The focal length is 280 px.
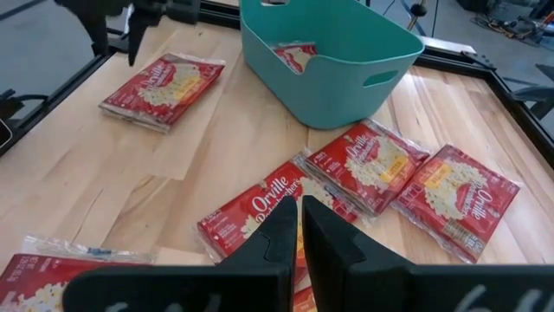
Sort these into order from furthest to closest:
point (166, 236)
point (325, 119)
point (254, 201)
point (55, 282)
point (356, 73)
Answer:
point (325, 119), point (356, 73), point (254, 201), point (166, 236), point (55, 282)

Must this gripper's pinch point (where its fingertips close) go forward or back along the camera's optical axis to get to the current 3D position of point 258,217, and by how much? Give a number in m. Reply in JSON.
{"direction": "forward", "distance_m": 0.173}

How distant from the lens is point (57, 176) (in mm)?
293

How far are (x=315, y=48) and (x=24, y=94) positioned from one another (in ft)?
1.549

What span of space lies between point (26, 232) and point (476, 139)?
0.594 m

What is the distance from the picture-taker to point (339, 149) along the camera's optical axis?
36.3 cm

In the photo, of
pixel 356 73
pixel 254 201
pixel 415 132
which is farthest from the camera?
pixel 415 132

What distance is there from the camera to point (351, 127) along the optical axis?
421 mm

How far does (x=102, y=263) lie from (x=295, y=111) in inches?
11.67

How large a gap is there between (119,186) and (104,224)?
46mm

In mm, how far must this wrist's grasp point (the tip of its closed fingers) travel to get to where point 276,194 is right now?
197

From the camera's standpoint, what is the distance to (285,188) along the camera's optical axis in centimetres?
31.2

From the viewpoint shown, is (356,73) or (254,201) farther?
(356,73)

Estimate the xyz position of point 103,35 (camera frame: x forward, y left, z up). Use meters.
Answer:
(0.334, 0.206, 0.148)

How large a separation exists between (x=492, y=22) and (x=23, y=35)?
4926 mm

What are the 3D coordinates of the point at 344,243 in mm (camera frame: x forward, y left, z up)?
(67, -17, -21)

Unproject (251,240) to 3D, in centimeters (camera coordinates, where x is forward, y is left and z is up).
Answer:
(6.9, 0.6, -2.0)

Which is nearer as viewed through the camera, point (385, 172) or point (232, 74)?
point (385, 172)

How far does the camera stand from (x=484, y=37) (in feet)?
10.618

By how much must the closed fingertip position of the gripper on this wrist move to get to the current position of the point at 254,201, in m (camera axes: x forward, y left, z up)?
(0.184, 0.032, -0.026)

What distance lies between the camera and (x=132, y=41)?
1.115ft

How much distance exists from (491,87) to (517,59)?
327.6cm

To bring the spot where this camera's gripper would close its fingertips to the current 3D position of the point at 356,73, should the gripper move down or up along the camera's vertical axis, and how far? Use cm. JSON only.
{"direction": "up", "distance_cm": 11.9}

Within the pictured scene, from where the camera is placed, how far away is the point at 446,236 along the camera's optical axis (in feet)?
0.984

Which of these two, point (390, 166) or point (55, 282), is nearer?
point (55, 282)

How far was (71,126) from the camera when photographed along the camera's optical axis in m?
0.342

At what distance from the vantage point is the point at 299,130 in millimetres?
402
